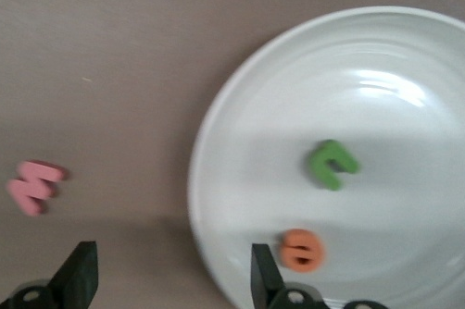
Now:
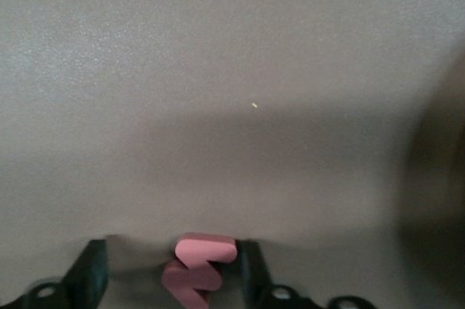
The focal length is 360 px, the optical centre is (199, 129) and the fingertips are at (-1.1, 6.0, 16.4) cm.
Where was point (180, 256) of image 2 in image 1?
[19, 173]
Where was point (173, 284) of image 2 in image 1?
[12, 190]
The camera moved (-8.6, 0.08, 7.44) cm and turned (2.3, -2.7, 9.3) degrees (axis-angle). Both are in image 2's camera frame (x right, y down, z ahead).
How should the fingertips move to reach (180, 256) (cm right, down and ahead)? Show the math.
Same point in image 1: (19, 173)
Lens distortion: small
Corrected for the turn = (19, 173) rotated by (-2.3, 2.7, -9.3) degrees = (49, 213)
Parallax in x = 49 − 180 = -131 px
Pixels from centre = 49 − 199 = -150 px
Depth = (focal length × move right − pixels from centre × move ahead) ÷ parallax = (360 × (-8.6) − (-150) × 7.44) ÷ (-131) = (-3096 − (-1116)) ÷ (-131) = -1980 ÷ (-131) = 15.1 cm
Right of the camera = (x − centre x) × depth ÷ focal length = (180 − 199) × 15.1 ÷ 360 = -0.8 cm
Down from the camera = (y − centre y) × depth ÷ focal length = (256 − 129) × 15.1 ÷ 360 = 5.3 cm
From the fingertips = (right, down, depth) − fingertips = (-0.8, 5.3, 15.1) − (-1.1, 6.0, 16.4) = (0.3, -0.7, -1.3) cm
Is that point where the fingertips would close? yes
